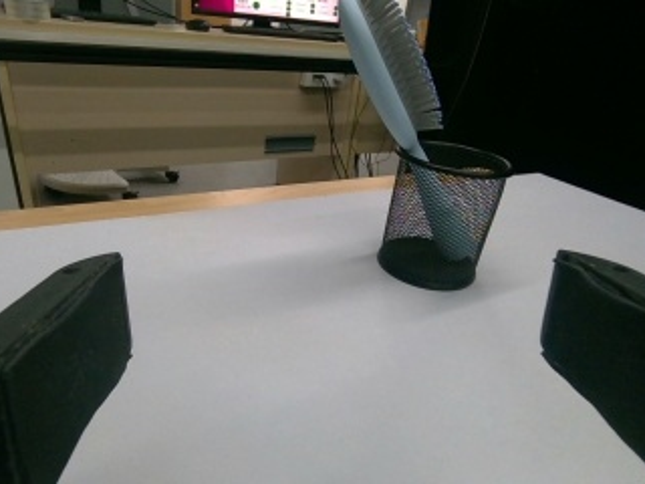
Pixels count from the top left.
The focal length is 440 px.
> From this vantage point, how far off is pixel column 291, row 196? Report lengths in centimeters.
54.6 cm
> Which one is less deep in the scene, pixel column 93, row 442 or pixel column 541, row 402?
Pixel column 93, row 442
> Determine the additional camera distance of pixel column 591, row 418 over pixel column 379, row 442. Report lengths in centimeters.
3.5 cm
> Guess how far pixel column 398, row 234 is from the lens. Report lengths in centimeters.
35.4 cm
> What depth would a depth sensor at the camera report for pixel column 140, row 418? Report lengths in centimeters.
20.2 cm
